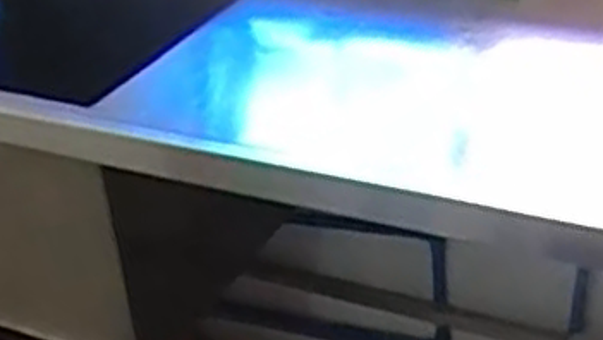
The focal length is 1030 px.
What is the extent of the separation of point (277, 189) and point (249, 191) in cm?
2.7

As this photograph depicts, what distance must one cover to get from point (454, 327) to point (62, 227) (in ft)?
2.460

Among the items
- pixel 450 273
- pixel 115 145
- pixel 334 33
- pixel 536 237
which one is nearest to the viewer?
pixel 536 237

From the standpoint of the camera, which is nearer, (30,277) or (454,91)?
(454,91)

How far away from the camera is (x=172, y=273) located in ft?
5.085

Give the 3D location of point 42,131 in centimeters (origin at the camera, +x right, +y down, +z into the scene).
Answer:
(-25.6, -3.8, 101.9)

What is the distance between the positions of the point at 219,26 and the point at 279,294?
0.678 m

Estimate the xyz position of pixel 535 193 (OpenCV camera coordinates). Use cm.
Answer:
(31.4, 3.2, 138.5)

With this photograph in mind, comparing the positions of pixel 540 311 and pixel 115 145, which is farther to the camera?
pixel 540 311

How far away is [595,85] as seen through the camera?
4.053 feet

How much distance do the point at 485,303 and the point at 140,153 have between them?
105.8cm

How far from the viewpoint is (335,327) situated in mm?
1785

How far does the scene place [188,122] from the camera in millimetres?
1081

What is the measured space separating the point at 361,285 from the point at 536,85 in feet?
2.110

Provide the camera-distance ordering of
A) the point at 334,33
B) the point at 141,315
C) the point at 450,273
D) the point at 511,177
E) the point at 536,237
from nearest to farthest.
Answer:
the point at 536,237, the point at 334,33, the point at 511,177, the point at 141,315, the point at 450,273

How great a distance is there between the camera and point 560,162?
4.406 feet

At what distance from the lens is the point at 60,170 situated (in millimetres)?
1082

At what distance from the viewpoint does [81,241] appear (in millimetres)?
1264

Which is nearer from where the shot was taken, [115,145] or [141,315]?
[115,145]

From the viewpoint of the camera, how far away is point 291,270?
1.723m

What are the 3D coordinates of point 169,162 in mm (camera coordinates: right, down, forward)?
(-122, -7, 952)

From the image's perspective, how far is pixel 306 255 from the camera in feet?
5.613

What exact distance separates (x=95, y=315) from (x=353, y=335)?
19.96 inches
